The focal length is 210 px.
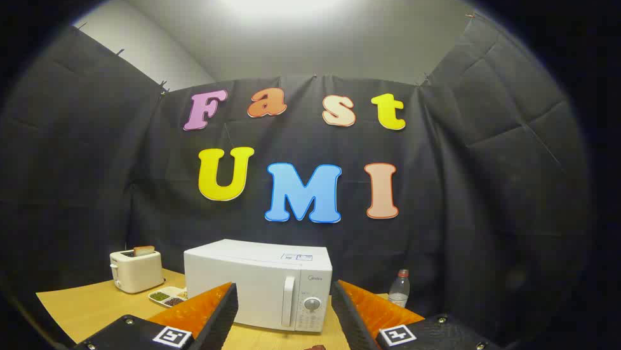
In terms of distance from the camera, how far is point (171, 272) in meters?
0.728

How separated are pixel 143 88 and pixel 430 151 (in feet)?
6.014

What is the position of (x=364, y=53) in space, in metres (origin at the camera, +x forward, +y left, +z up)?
(1.982, -0.668, 1.643)

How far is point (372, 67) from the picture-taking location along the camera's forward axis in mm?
2171

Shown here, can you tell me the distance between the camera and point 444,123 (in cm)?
94.4

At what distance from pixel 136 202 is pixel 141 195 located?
61 mm

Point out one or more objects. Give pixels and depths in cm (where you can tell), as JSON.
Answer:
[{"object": "wooden tabletop", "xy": [85, 308]}, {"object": "white microwave", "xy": [259, 284], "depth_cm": 41.8}]

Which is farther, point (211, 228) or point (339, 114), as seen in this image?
point (339, 114)

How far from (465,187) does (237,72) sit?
2.733 m

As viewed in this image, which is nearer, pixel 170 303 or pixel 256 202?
pixel 170 303

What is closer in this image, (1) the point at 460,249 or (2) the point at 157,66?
(1) the point at 460,249

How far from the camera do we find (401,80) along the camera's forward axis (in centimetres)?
128.6

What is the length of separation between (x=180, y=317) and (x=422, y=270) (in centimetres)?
103.0

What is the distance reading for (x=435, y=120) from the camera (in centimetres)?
101.7

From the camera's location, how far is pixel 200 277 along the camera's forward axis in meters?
0.422

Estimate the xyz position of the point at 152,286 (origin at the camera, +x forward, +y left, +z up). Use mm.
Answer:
(495, 581, -452)

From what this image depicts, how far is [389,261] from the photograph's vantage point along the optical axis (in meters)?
0.827

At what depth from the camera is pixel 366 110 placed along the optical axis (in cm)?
110.2
